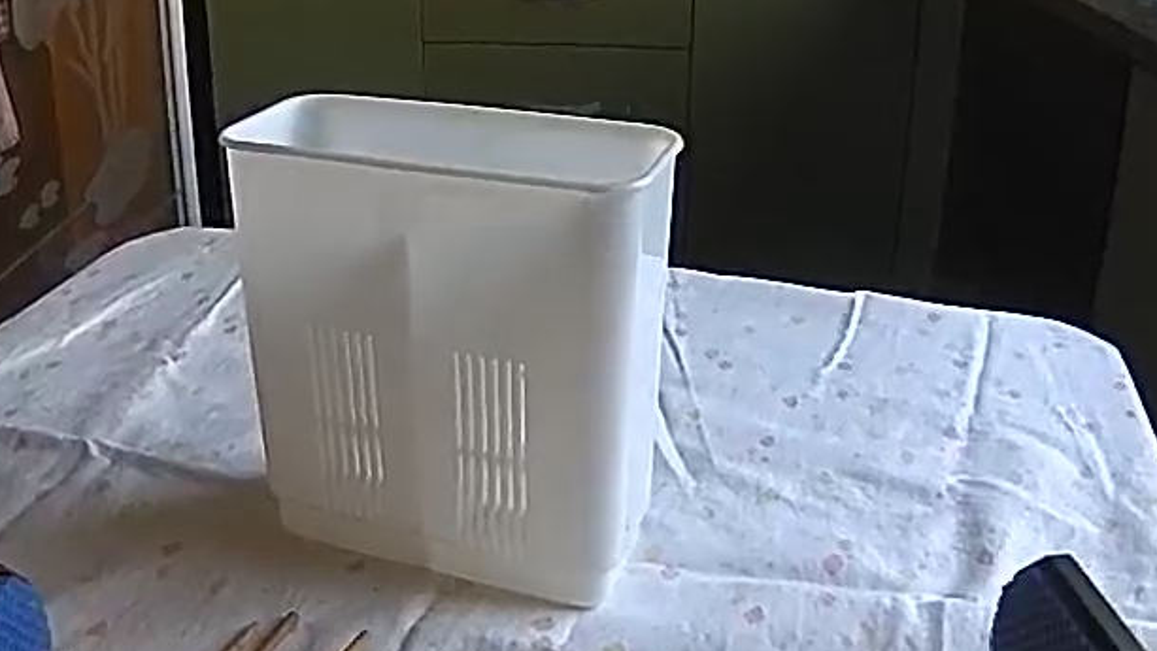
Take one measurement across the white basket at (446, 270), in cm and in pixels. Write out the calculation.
Real size ≈ 16.1 cm
Edge pixels: (414, 561), (455, 106)
Apparent size = √((455 − 414)² + (561 − 106)²) = 457 px
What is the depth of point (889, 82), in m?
1.948
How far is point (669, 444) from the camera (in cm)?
49.0
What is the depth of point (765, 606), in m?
0.381
